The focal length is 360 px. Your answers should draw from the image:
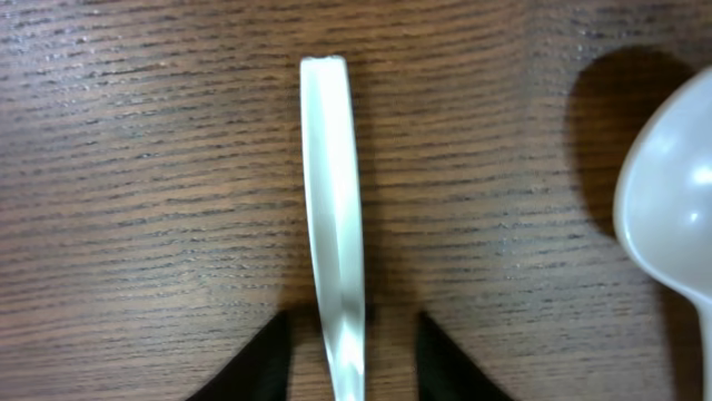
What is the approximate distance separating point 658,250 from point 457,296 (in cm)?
4.4

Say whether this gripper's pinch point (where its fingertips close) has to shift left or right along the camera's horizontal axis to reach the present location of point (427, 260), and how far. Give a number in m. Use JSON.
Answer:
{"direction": "right", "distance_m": 0.018}

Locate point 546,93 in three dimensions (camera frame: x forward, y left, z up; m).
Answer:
(0.070, -0.038, 0.021)

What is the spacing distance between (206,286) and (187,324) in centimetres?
1.4

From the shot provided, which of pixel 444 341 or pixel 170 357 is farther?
pixel 170 357

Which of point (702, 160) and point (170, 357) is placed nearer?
point (702, 160)

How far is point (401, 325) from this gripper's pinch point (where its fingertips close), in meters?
0.013

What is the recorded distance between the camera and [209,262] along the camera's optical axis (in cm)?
8.5

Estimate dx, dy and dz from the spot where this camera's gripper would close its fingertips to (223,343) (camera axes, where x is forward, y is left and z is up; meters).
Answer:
(0.002, 0.035, -0.004)

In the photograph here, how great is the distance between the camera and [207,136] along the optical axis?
73 millimetres

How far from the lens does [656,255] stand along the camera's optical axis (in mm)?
78

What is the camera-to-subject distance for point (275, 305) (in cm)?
9.1

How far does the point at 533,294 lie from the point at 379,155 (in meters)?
0.055

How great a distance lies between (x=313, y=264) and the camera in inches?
3.25

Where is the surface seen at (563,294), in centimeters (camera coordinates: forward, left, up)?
(9.2, -5.4, -2.4)

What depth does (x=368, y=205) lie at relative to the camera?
8.0cm

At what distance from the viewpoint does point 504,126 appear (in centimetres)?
7.3

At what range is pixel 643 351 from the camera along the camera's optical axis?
0.330ft

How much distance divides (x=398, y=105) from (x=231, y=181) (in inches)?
1.51

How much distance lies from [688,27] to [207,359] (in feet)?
0.429

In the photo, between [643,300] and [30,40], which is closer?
[30,40]

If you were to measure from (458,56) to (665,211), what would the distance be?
0.054 metres

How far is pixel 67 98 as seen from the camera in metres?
0.069

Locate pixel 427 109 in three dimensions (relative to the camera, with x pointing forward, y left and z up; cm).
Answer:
(7.2, -1.5, 1.8)
